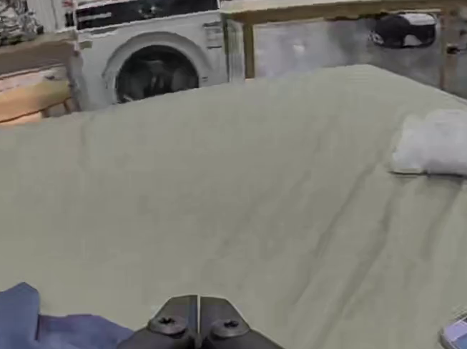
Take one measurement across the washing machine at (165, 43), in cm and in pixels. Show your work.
Actual size ≈ 59.2 cm
Edges: (80, 57), (223, 35)
Size in the image = √((223 − 80)² + (57 − 35)²) = 145 px
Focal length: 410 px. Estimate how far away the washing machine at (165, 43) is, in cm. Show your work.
Distance from the camera = focal length × actual size ÷ size in the image = 410 × 59.2 ÷ 145 = 167.4 cm
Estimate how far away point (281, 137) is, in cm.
76.7
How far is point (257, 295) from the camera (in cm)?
39.8
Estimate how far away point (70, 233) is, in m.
0.549
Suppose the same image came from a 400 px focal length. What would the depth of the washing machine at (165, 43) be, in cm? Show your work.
Distance from the camera = focal length × actual size ÷ size in the image = 400 × 59.2 ÷ 145 = 163.3 cm
